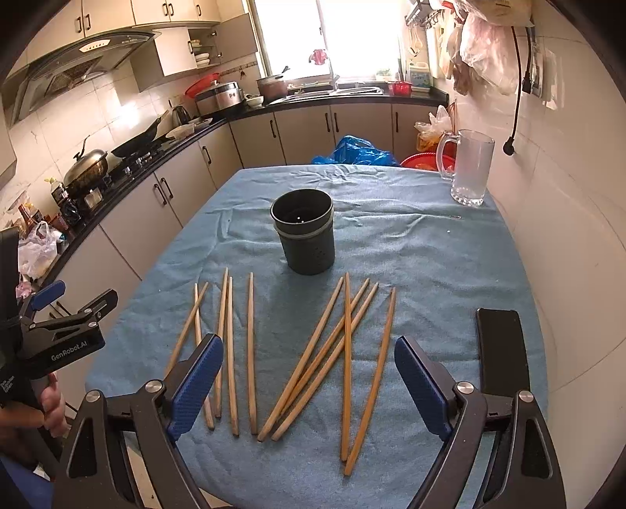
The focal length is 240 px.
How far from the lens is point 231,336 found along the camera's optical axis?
29.8cm

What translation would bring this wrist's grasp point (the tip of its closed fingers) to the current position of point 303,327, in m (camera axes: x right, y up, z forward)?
(-0.009, -0.035, 0.169)

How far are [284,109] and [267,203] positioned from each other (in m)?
1.149

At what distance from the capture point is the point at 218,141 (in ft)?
4.411

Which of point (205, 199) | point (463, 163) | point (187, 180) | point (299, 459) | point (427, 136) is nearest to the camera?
point (299, 459)

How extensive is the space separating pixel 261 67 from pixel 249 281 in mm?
2051

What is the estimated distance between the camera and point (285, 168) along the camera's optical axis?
0.627 metres

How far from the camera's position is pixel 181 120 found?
138.1cm

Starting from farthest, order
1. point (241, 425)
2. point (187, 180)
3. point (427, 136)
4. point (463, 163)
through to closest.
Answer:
1. point (187, 180)
2. point (427, 136)
3. point (463, 163)
4. point (241, 425)

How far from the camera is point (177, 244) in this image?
1.533 ft

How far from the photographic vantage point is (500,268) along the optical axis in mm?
300

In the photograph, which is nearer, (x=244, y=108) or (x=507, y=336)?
(x=507, y=336)

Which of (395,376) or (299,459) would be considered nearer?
(299,459)

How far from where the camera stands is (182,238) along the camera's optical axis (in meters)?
0.481

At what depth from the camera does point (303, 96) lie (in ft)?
4.560

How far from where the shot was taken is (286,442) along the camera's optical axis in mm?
203

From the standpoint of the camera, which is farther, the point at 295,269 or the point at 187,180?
the point at 187,180

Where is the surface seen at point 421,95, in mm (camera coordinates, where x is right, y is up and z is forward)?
(684, 1060, 1052)

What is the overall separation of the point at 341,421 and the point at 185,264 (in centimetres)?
37.7

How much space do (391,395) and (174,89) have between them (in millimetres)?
2293

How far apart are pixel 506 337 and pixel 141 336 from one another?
537 mm

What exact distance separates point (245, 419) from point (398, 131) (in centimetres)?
151.1

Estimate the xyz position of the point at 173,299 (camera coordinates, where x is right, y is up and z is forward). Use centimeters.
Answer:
(-22.9, -5.0, 36.1)

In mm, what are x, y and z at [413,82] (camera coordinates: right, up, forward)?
(738, 1321, 1182)

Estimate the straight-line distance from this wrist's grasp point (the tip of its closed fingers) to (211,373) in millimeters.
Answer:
57

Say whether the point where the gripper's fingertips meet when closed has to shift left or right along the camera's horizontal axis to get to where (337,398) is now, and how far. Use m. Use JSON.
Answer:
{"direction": "right", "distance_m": 0.029}

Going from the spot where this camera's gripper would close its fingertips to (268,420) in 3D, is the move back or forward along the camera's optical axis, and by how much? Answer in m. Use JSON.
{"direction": "forward", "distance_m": 0.083}
